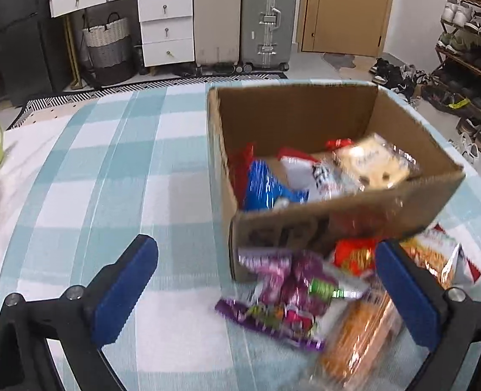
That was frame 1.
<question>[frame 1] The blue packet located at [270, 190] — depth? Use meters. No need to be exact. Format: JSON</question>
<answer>{"estimate_m": 0.19}</answer>
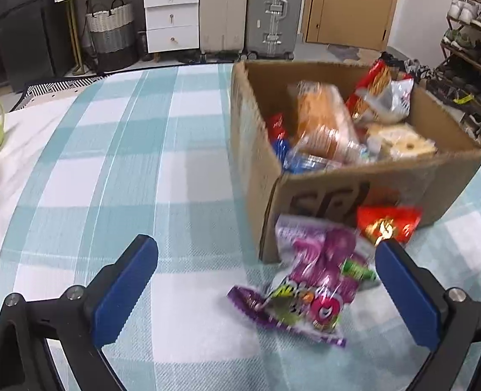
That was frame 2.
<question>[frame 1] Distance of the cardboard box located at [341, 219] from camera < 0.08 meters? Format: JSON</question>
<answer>{"estimate": false}</answer>
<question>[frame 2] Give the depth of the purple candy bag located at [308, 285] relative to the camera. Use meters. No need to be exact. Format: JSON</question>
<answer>{"estimate_m": 0.15}</answer>
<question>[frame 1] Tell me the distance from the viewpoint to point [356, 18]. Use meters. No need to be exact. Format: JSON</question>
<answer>{"estimate_m": 1.78}</answer>
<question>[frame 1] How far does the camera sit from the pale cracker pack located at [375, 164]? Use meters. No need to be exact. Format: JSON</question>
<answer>{"estimate_m": 0.21}</answer>
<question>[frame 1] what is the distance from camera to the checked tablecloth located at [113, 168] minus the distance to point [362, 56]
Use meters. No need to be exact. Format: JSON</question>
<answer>{"estimate_m": -1.73}</answer>
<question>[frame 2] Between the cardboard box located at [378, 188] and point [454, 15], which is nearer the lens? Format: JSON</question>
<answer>{"estimate": "cardboard box located at [378, 188]"}</answer>
